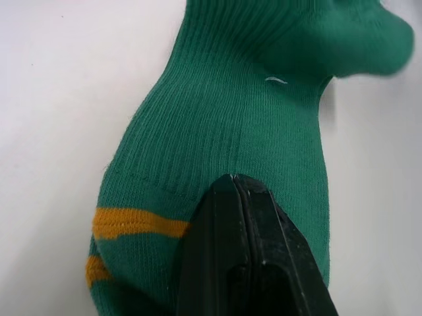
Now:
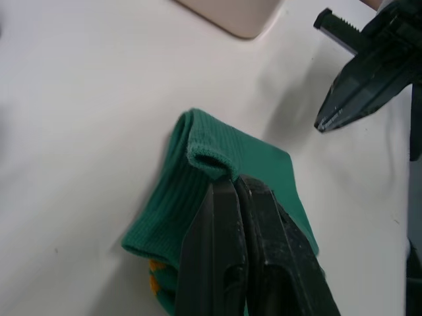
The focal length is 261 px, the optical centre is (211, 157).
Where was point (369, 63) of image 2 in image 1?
out of view
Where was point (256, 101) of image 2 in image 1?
hidden
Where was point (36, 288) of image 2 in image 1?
out of view
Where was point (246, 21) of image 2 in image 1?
out of view
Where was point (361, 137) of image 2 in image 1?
hidden
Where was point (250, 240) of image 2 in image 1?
on the gripper
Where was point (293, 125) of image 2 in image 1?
hidden
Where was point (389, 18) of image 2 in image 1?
out of view
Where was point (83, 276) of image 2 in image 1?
out of view
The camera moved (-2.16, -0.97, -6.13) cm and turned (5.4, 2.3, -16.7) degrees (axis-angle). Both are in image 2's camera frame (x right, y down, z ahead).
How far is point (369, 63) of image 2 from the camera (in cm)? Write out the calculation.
Same point in image 1: out of view, so can't triangulate
Depth ≈ 14.6 cm
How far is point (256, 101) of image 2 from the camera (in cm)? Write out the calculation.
Same point in image 1: hidden, so can't triangulate
Depth ≈ 23.0 cm
